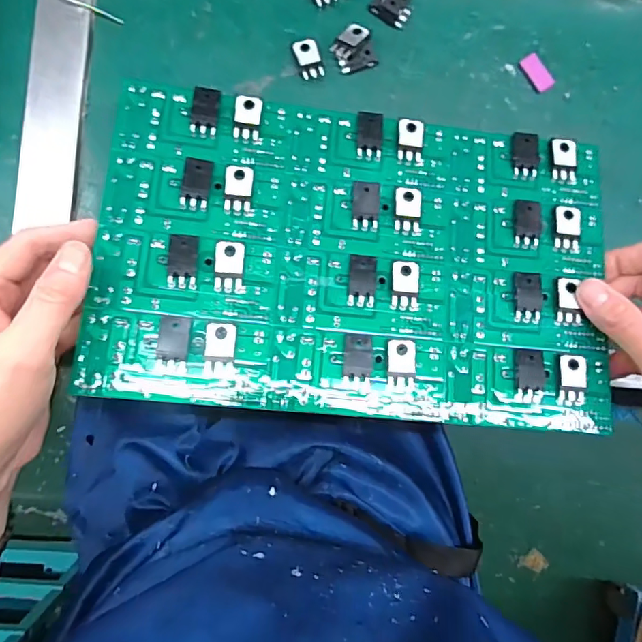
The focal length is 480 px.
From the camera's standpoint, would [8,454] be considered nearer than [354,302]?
Yes

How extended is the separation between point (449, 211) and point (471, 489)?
958mm

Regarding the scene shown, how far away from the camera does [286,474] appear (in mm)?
376

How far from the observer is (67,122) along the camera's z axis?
29.2 cm

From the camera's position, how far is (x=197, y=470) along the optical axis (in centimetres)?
36.6

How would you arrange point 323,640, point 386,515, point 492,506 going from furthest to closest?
1. point 492,506
2. point 386,515
3. point 323,640

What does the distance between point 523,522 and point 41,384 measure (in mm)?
1158

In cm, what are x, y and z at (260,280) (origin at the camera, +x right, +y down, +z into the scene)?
(-3.3, -2.2, 25.9)

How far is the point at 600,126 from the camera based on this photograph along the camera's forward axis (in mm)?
328

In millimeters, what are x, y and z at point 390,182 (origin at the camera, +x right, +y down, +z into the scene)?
(41, -81, 280)

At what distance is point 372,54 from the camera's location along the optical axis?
0.312 metres

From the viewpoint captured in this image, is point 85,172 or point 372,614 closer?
point 372,614

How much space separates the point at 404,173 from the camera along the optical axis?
28.2 cm

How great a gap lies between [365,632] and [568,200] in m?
0.257

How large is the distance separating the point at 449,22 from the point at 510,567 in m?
1.141

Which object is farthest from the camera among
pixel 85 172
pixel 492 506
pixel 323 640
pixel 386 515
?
pixel 492 506

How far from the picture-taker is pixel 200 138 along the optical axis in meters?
0.271

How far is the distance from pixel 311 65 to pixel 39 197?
186mm

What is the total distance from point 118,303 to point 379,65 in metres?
0.224

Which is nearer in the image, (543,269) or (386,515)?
(543,269)

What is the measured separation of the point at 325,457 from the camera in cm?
37.7

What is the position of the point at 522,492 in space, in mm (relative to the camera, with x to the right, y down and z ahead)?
(462, 393, 1102)

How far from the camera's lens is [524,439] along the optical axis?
3.624 ft
